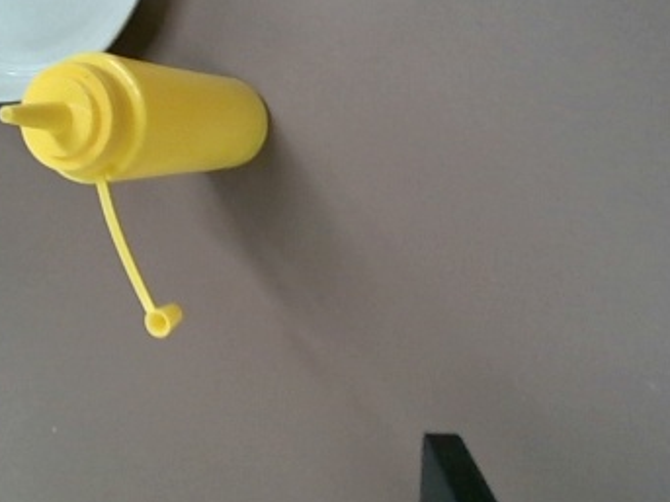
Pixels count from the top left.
- Image up/down needed from the gripper's centerline for the yellow bottle at <102, 118>: up
- remaining stroke from fingertips to the yellow bottle at <102, 118>: 0.105 m
- the yellow bottle at <102, 118> lateral offset from jaws: 0.041 m left
